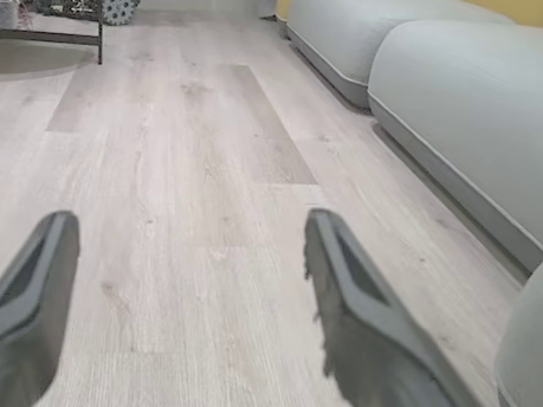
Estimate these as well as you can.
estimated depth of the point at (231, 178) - 1.5 metres
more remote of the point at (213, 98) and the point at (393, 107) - the point at (213, 98)
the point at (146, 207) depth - 1.3 metres
